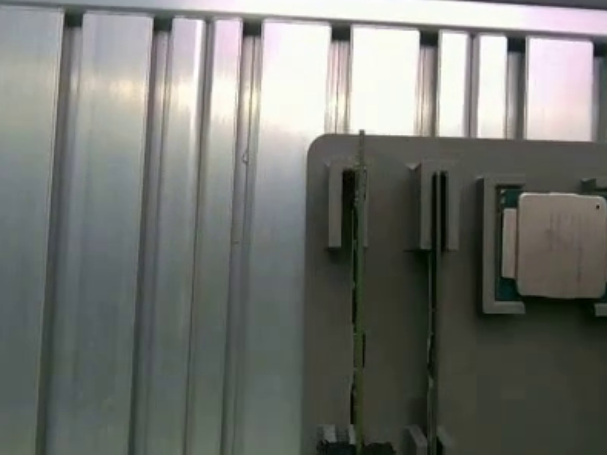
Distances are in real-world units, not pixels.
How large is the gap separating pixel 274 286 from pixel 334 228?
0.040 meters

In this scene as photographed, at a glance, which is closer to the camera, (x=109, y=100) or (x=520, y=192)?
(x=520, y=192)

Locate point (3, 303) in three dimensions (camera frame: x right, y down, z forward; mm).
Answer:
(-129, 33, 264)

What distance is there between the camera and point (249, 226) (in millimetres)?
266

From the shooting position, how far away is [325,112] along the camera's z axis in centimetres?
26.9

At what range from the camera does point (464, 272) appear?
0.841ft

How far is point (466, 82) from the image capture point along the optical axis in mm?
271

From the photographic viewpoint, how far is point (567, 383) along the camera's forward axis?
0.254 meters

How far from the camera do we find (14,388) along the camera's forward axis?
26.2 centimetres

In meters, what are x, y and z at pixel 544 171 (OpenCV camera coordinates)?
(0.105, -0.024, 0.260)

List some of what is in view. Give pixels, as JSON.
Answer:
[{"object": "ram", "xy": [358, 274]}]

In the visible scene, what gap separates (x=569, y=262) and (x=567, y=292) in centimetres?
1.3

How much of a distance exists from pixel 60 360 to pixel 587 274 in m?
0.225

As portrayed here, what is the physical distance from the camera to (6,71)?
10.65 inches

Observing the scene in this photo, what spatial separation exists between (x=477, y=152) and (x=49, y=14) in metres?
0.198

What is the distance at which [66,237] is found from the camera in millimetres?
267
